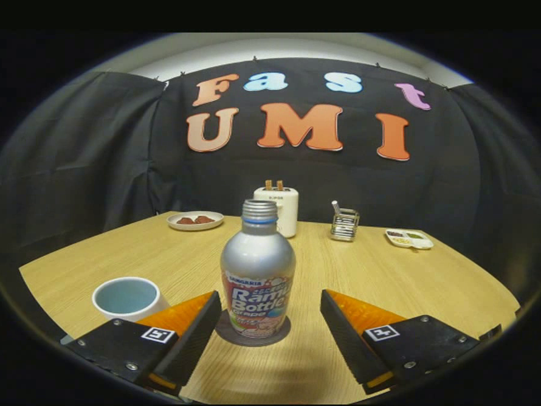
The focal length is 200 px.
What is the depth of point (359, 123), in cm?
64.7
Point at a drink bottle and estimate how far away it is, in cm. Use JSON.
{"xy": [258, 278], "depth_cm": 15.2}
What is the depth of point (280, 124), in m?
0.755
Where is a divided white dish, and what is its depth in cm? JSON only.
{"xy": [409, 238], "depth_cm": 49.5}
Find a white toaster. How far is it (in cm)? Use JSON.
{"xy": [284, 209], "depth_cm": 56.0}
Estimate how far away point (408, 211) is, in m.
0.669
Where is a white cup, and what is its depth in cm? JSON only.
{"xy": [128, 298], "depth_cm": 15.9}
